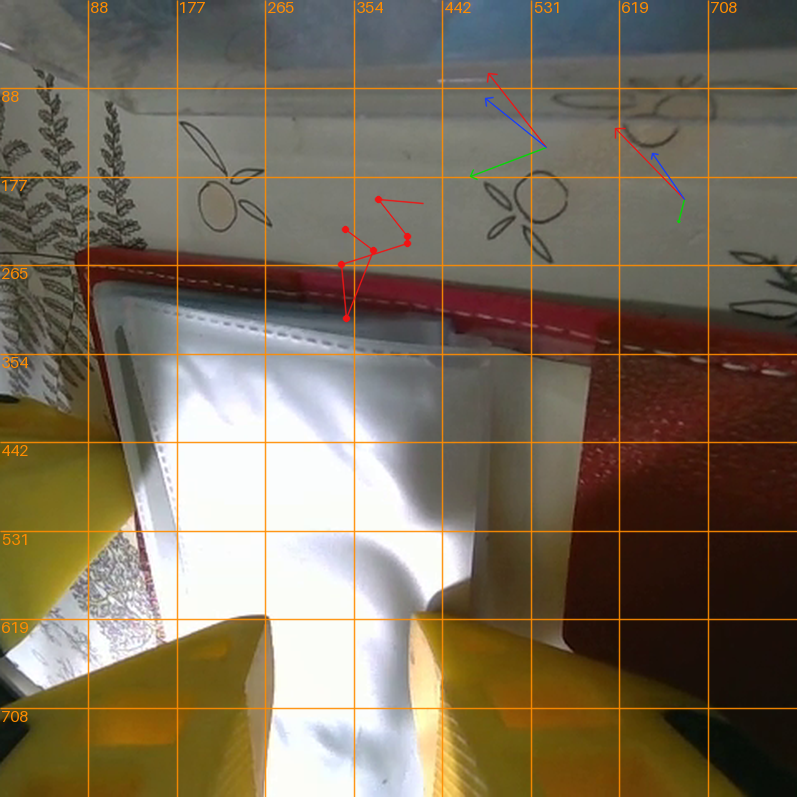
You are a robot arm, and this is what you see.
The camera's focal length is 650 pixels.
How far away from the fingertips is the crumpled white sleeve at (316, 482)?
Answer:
~2.4 cm
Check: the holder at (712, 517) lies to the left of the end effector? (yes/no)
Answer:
no
